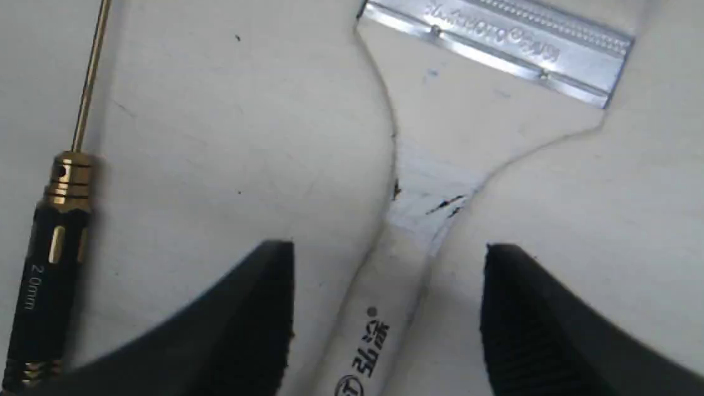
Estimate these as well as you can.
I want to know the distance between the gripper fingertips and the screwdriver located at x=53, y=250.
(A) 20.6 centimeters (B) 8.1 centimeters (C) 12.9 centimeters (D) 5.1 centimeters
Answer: C
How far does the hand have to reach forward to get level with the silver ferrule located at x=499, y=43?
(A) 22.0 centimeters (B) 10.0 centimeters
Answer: B
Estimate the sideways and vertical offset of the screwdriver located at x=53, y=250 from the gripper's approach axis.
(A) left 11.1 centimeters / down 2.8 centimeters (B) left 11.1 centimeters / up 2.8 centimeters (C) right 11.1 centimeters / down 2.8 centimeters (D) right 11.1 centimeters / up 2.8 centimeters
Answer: A
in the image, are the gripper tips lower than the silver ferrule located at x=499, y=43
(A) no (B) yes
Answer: B
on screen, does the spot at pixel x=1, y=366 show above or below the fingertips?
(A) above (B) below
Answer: B
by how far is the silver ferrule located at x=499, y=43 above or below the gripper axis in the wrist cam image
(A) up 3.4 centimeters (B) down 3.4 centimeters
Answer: A
